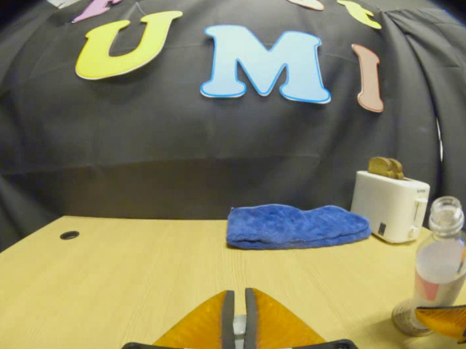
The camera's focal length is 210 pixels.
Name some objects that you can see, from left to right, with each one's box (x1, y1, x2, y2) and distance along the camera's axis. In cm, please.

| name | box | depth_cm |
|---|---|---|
| blue letter M | [201, 25, 331, 104] | 45.6 |
| blue towel | [227, 204, 371, 250] | 48.7 |
| white toaster | [350, 171, 430, 243] | 38.5 |

